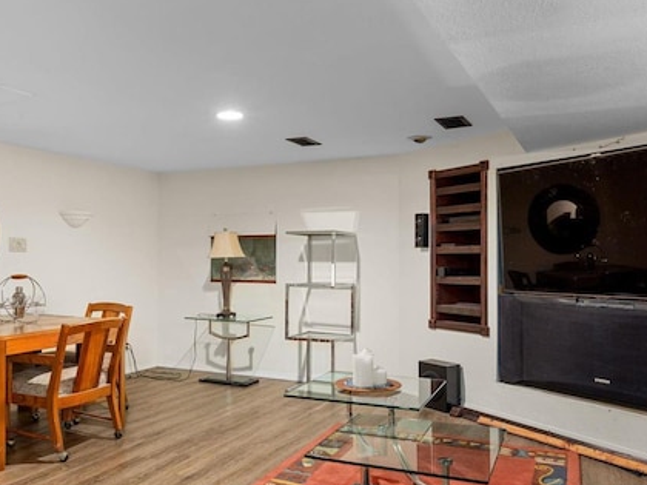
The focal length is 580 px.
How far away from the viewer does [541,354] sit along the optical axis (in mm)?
4222

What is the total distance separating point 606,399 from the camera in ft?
12.6

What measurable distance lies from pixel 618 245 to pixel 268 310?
11.4 feet

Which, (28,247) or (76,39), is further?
(28,247)

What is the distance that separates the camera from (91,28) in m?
2.44

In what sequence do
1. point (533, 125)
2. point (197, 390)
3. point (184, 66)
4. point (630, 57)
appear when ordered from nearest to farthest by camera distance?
point (630, 57)
point (184, 66)
point (533, 125)
point (197, 390)

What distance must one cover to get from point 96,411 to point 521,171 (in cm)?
380

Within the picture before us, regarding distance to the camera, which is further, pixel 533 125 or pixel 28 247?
pixel 28 247

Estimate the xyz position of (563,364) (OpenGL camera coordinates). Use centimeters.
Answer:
(165, -84, -408)

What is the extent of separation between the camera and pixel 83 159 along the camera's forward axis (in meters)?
5.63

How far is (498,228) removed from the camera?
4.56m

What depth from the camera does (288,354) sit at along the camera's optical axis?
598cm

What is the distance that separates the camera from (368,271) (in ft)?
18.5

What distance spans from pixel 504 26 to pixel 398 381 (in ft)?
6.34

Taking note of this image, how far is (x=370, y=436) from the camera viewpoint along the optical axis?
335 cm

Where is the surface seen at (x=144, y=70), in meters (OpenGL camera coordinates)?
(-0.94, 0.90, -2.98)

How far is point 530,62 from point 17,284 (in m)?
4.45

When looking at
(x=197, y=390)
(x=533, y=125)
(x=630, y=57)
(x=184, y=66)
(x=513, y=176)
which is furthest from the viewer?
(x=197, y=390)

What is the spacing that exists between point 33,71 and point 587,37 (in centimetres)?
262

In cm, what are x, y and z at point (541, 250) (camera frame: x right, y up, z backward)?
(154, -6, -420)

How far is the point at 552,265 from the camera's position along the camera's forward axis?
4.14 meters

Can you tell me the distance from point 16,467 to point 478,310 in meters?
3.51

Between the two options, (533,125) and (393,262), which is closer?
(533,125)
